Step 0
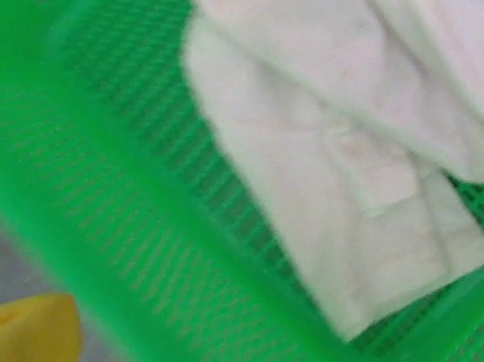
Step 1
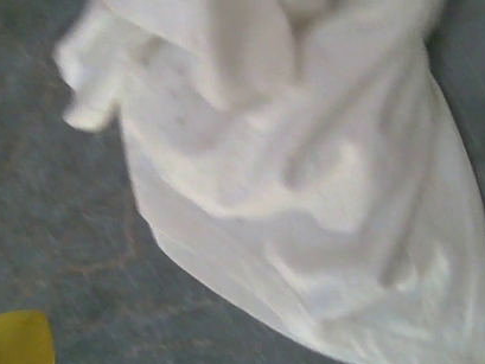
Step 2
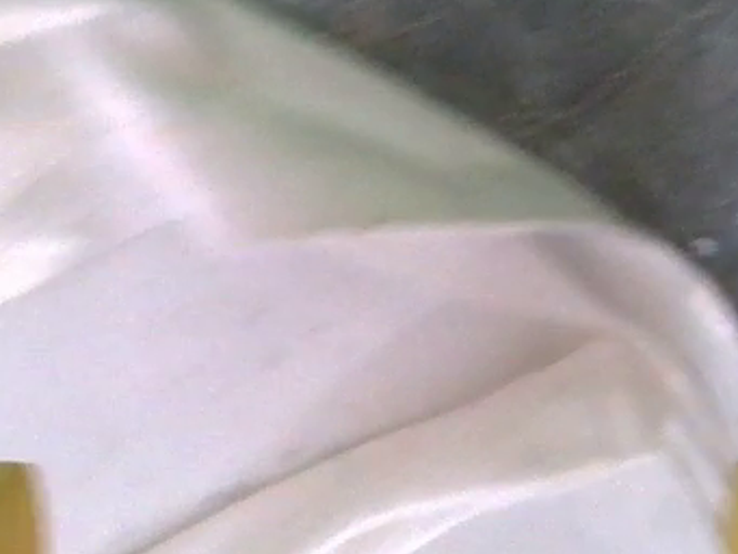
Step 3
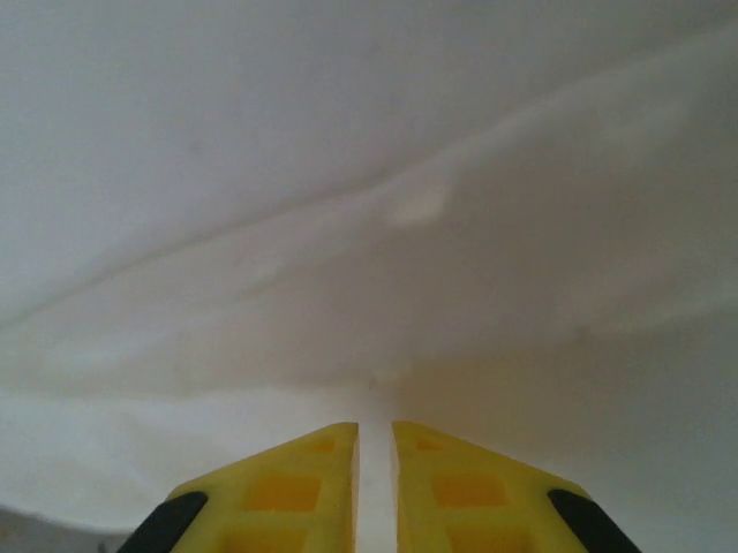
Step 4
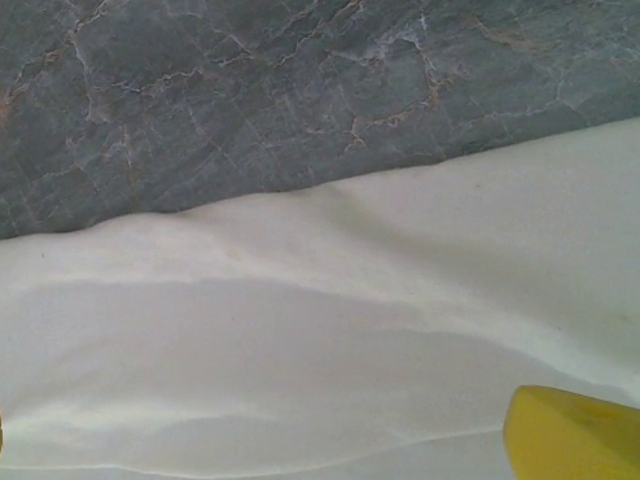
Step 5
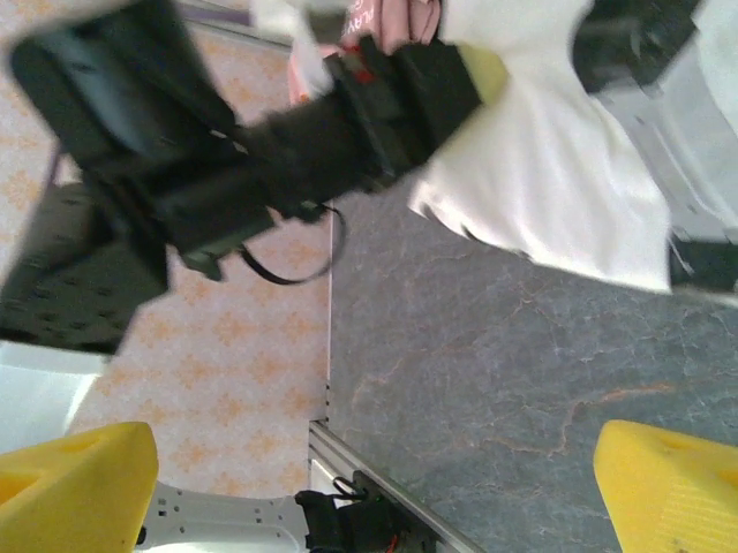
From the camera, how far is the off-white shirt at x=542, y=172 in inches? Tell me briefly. 10.3 inches or so.
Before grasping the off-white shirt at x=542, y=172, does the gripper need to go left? No
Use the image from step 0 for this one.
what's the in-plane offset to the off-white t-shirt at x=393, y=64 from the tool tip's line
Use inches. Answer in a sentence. It needs 1.8 inches to the right and 0.0 inches up.
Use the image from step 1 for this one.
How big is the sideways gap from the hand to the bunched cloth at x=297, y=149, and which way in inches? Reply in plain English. Roughly 0.3 inches to the right for the bunched cloth at x=297, y=149.
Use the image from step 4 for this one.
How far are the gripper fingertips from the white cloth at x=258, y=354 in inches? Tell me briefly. About 5.0 inches from the white cloth at x=258, y=354.
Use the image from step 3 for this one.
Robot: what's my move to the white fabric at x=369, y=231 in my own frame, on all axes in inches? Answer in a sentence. The white fabric at x=369, y=231 is 0.0 inches to the left, 1.8 inches up and 0.0 inches forward.
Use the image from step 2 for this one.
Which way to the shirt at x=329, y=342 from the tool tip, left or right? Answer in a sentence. For the shirt at x=329, y=342, it's left.
